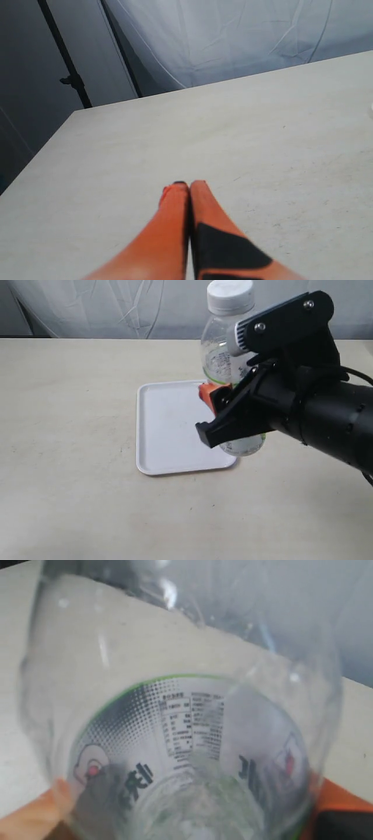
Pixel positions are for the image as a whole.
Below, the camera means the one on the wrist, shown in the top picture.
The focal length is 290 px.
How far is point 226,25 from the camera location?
0.734 metres

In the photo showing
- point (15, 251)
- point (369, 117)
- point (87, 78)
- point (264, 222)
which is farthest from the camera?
point (87, 78)

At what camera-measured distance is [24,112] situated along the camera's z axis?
1333 mm

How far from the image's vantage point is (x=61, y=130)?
27.63 inches

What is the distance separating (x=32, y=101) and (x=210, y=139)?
1072 millimetres

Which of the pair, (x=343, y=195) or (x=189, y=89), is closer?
(x=343, y=195)

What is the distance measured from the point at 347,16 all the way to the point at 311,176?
0.514 m

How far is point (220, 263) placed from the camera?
6.3cm

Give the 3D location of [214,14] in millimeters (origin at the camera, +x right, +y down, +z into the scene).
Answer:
(74, -283, 724)

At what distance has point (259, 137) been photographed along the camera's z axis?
47.6cm

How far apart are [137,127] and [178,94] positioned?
161 millimetres

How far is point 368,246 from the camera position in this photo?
0.940 ft

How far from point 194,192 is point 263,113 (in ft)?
1.514

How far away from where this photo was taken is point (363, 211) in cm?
31.7

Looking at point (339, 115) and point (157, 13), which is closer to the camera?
point (339, 115)

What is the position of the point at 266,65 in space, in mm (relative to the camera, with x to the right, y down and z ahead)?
(219, -167, 781)

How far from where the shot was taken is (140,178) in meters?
0.459

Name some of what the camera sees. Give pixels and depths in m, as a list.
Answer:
- dark stand [70,78]: 0.820 m
